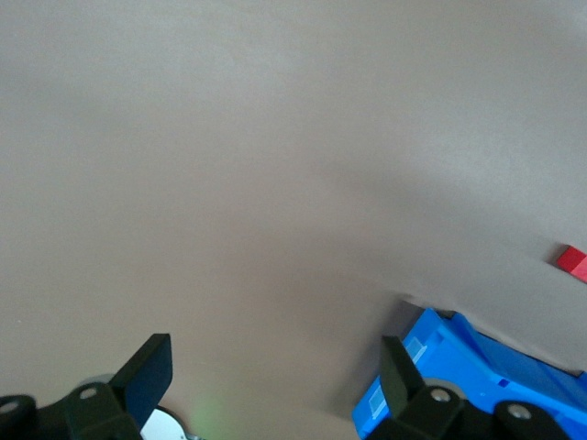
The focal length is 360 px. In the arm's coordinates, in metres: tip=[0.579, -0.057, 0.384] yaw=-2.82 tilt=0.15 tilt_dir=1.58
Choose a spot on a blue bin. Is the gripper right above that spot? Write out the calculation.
Blue bin: pixel (433, 347)
Where the gripper would land: (301, 206)
Gap right in the picture ≈ 0.196 m
Gap up in the picture ≈ -0.209 m
Picture right, in the arm's axes = (cos(yaw), sin(yaw)) = (cos(-2.82), sin(-2.82)) = (-0.949, -0.316)
Picture up, in the arm's axes = (-sin(yaw), cos(yaw)) = (0.316, -0.949)
Move = gap right × picture right + gap up × picture up = 0.196 × (-0.949, -0.316) + (-0.209) × (0.316, -0.949) = (-0.252, 0.136) m
Target = tip + move = (0.579, -0.057) + (-0.252, 0.136) = (0.327, 0.079) m
Distance to move = √((-0.252)² + 0.136²) = 0.286 m
Lined up (within 0.02 m)? 0.286 ≥ 0.02, so no
